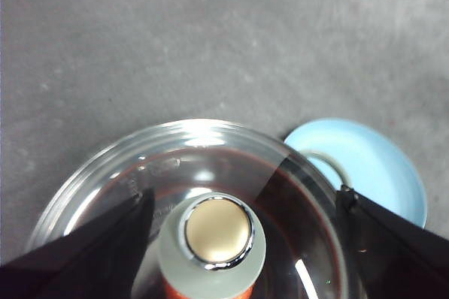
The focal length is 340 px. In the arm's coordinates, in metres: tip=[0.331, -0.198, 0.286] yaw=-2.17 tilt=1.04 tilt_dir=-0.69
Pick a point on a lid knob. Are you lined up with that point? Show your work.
Lid knob: pixel (216, 237)
Spot straight below the gripper: (225, 262)
Offset right in the picture ≈ -0.005 m
Offset up in the picture ≈ 0.013 m
Picture right, in the arm's axes = (cos(yaw), sin(yaw)) = (cos(-2.17), sin(-2.17)) = (-0.564, -0.826)
Picture up, in the arm's axes = (-sin(yaw), cos(yaw)) = (0.826, -0.564)
Move = offset right * picture right + offset up * picture up = -0.005 * (-0.564, -0.826) + 0.013 * (0.826, -0.564) = (0.014, -0.003) m
Target = tip + move = (0.331, -0.198) + (0.014, -0.003) = (0.345, -0.201) m
Distance to move = sqrt(0.014^2 + (-0.003)^2) = 0.014 m
Lined up (within 0.02 m)? 0.014 < 0.02, so yes
